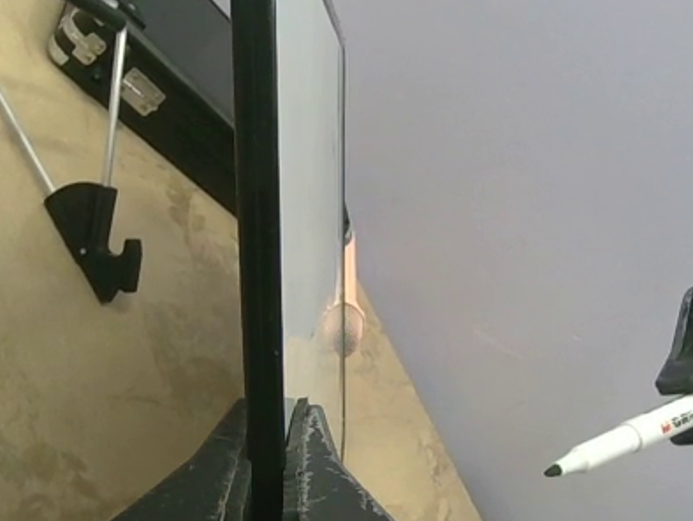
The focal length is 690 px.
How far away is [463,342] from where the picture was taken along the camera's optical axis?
762 millimetres

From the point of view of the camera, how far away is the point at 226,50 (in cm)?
62.6

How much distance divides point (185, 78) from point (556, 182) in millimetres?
406

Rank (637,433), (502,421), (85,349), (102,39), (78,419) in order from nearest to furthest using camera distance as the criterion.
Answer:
(637,433)
(78,419)
(85,349)
(102,39)
(502,421)

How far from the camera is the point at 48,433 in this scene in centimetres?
30.7

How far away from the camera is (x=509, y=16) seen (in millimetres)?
765

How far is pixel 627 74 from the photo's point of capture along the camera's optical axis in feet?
2.33

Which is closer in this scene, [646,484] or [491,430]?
[646,484]

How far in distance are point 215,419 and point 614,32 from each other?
56.6 centimetres

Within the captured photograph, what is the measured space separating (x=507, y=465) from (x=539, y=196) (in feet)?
0.95

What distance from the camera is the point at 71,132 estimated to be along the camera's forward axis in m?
0.46

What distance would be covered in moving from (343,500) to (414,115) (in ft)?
2.44

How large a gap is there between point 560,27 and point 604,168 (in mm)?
156

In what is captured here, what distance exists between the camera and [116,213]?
452 mm

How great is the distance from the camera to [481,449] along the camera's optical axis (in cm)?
74.6

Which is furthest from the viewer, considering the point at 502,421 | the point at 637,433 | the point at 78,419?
the point at 502,421

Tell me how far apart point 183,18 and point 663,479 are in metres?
0.62

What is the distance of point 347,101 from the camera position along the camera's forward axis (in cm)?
82.9

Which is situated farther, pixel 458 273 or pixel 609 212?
pixel 458 273

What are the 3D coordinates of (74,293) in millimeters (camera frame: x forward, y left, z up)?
(375, 152, -18)

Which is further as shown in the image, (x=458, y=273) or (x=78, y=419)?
(x=458, y=273)

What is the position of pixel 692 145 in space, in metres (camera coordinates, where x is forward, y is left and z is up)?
(0.683, -0.332, 0.110)

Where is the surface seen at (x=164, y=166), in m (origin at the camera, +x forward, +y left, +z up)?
(0.542, 0.144, 0.074)
